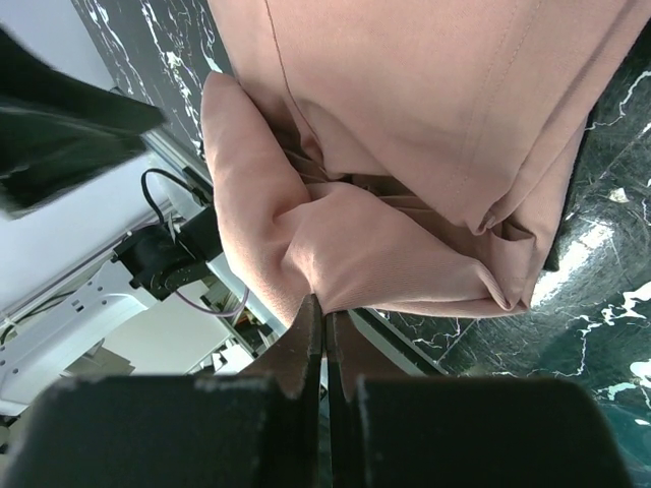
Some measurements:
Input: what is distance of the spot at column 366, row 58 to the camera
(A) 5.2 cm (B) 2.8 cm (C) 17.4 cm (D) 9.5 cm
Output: (C) 17.4 cm
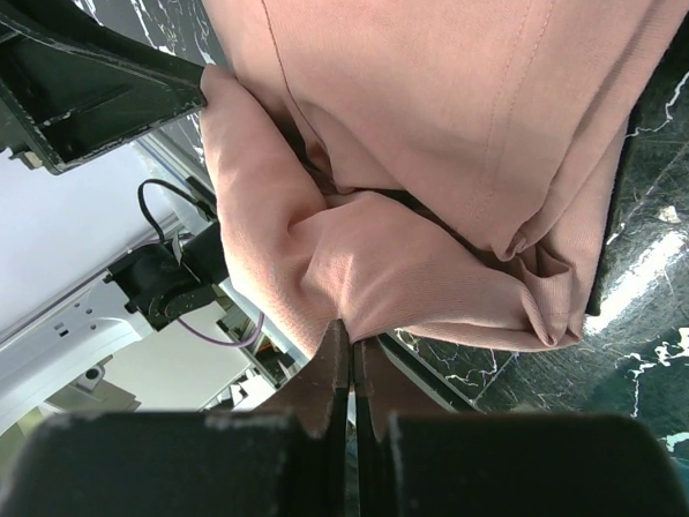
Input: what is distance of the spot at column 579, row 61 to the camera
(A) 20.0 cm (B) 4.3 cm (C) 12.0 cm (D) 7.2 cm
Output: (C) 12.0 cm
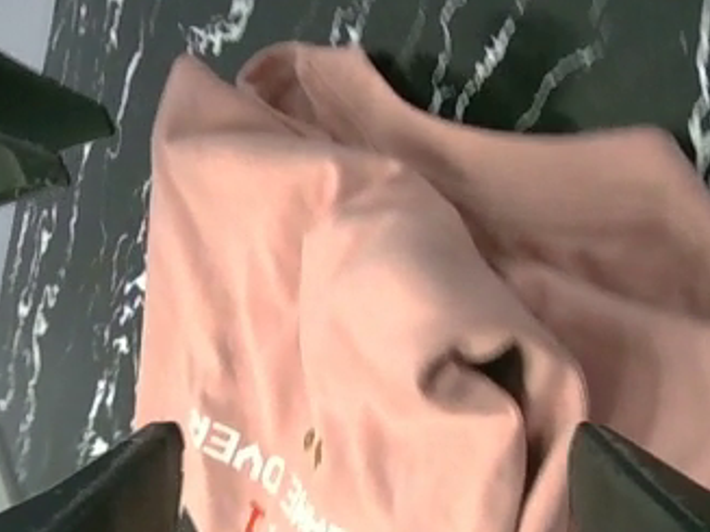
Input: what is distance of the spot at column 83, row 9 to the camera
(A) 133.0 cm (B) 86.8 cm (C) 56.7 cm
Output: (C) 56.7 cm
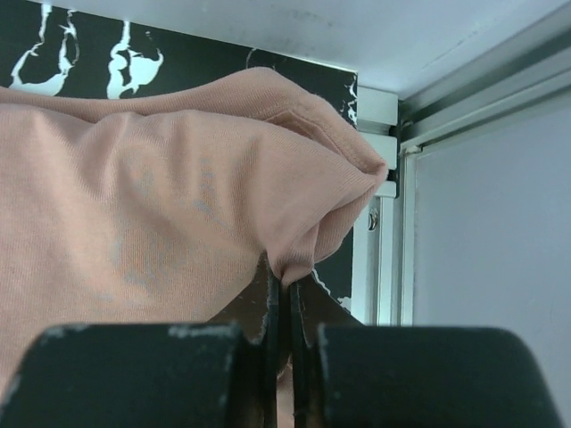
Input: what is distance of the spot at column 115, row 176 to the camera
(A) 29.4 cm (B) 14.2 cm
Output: (B) 14.2 cm
